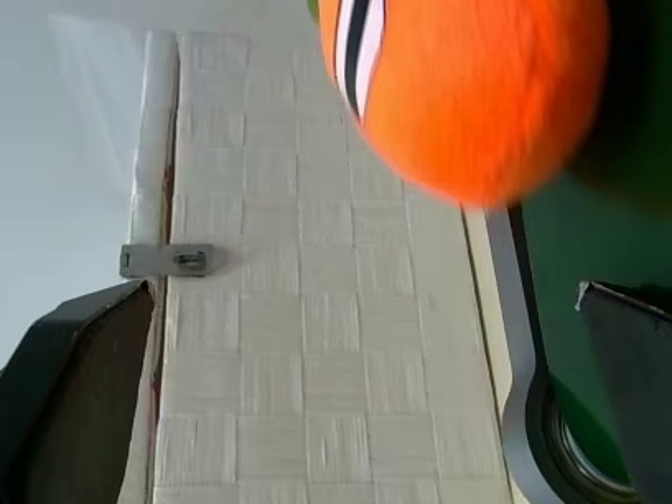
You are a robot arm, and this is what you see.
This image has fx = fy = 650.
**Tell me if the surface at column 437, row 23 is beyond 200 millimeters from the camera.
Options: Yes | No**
No

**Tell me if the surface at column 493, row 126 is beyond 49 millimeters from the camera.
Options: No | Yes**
Yes

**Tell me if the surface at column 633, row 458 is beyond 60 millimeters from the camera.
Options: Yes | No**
Yes

